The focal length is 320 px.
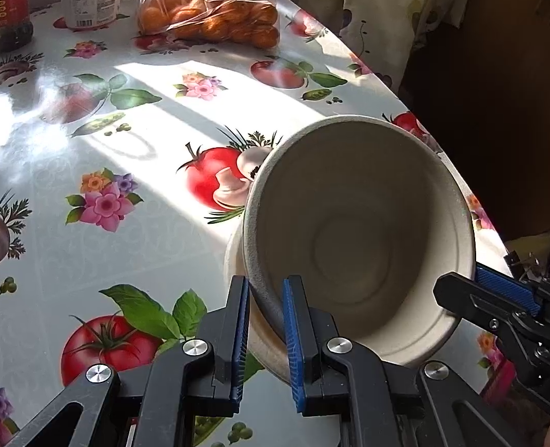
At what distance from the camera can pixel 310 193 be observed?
16.9 centimetres

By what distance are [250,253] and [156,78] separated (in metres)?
0.268

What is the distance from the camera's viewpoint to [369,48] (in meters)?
0.526

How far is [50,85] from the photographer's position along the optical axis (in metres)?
0.255

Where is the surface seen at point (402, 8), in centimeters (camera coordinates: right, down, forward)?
(24.7, -39.8, 45.8)

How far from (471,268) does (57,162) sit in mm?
303

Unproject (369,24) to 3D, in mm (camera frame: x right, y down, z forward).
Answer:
(185, -376, 498)

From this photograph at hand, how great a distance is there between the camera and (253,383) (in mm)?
171

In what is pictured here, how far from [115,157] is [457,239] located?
254 millimetres

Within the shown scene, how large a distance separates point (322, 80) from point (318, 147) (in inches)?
10.65

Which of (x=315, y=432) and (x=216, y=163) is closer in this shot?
(x=315, y=432)

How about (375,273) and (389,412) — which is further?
(375,273)

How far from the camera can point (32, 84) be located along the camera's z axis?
0.819ft

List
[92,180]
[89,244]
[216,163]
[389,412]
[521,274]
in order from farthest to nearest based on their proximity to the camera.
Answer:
[521,274]
[216,163]
[92,180]
[89,244]
[389,412]

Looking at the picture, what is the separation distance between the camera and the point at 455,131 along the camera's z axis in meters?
0.883

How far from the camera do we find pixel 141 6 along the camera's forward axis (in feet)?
1.005

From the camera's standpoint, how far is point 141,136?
24.9 cm
